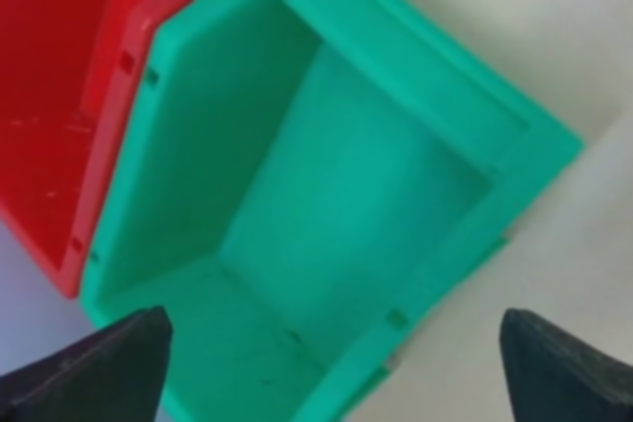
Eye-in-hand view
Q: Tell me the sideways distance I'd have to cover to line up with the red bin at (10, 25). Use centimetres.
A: left: 15.5
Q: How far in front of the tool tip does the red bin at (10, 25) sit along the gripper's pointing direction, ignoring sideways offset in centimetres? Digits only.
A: 17.9
